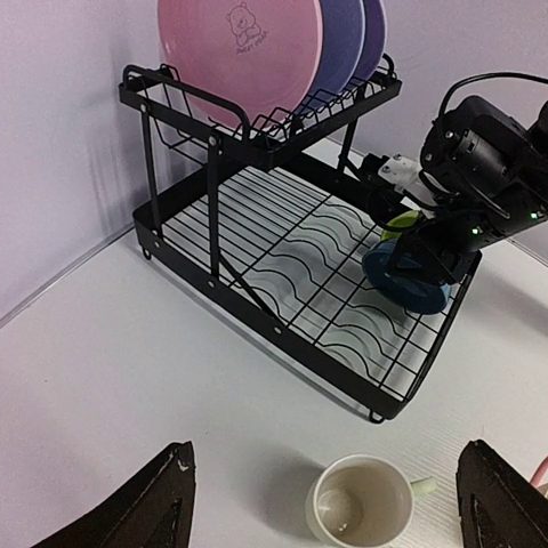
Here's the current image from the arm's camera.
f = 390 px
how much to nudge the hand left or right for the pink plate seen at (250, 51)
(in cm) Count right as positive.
-6.9
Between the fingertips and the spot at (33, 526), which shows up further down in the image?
the spot at (33, 526)
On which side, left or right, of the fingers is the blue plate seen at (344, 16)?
right
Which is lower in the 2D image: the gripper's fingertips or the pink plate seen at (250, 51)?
the gripper's fingertips
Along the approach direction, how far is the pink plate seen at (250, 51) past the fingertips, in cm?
30.0
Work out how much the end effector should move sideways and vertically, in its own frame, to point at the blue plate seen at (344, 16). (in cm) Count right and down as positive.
(1.4, -16.0)
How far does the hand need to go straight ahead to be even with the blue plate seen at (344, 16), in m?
0.288
